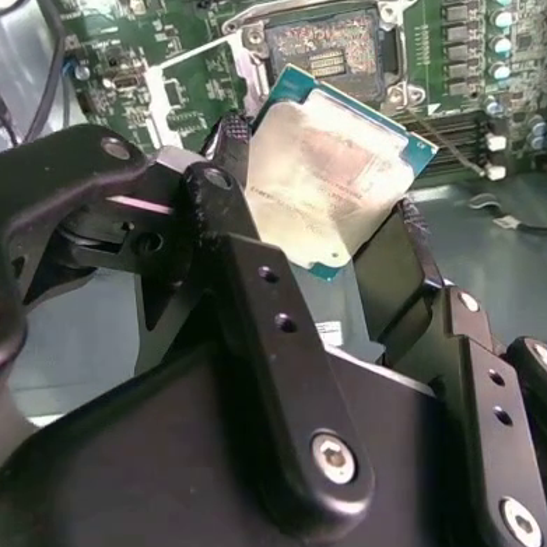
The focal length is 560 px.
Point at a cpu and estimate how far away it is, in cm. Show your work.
Position in the image: (325, 175)
Edges: (250, 138), (386, 216)
Span in pixels = sqrt((386 - 250)^2 + (216 - 138)^2) = 157 px
True span ≈ 4.2 cm
Depth = focal length * true span / span in pixels = 560 * 4.2 / 157 = 15.0 cm
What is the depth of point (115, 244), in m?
0.10
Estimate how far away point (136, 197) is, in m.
0.10
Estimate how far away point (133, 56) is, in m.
0.30
